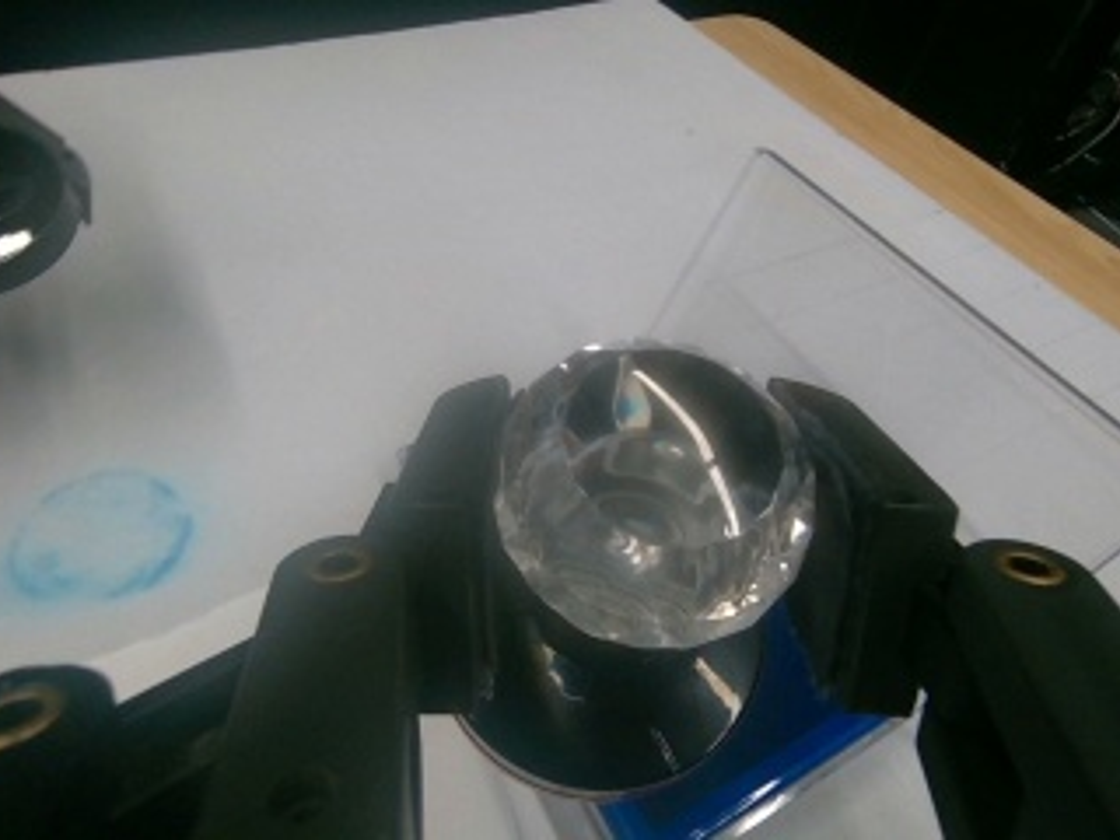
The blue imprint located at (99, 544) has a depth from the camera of 22 centimetres.
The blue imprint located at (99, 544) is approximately 5 centimetres in width.
